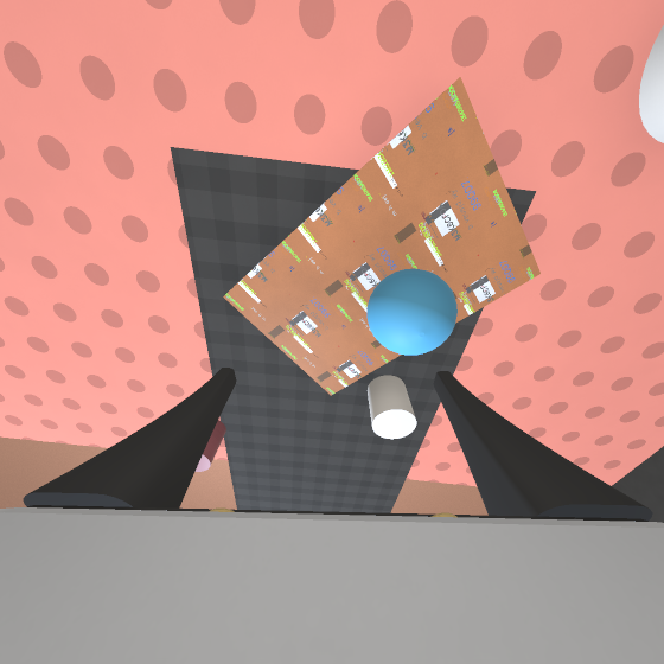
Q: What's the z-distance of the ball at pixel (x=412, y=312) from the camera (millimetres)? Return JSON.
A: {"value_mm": 139}
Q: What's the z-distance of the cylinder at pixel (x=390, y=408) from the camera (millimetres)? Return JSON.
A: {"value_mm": 222}
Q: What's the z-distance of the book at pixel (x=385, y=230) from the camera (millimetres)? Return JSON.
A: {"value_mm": 167}
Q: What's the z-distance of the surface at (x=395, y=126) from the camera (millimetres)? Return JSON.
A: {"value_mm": 158}
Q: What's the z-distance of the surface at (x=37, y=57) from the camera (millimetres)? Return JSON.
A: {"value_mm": 146}
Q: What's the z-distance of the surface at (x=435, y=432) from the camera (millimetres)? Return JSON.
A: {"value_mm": 305}
